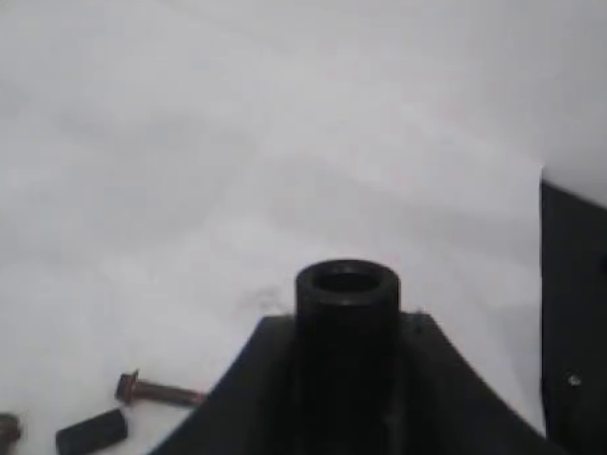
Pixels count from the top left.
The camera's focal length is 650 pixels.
[request] Work out whether the black sleeve @ column 348, row 388 or the bolt @ column 158, row 393 is the more distant one.
[reply] the bolt
[request] what is distance of pixel column 183, row 234 to the camera
In centimeters, please.
[reply] ~48.3 cm
[request] Let me know how far beyond pixel column 299, row 319 pixel column 434, row 154 sits along the viewing direction. In centimeters, please.
[reply] ~52.9 cm
[request] what is distance between the bolt @ column 158, row 393 and the black sleeve @ column 348, row 388
In centimeters, please.
[reply] ~30.6 cm
[request] I want the depth gap: how far behind pixel column 106, row 372 is pixel column 442, row 251 (centimeters)?
[reply] ~14.5 cm
[request] Camera-to-pixel column 138, row 414 range (centimeters)?
[reply] ~38.4 cm
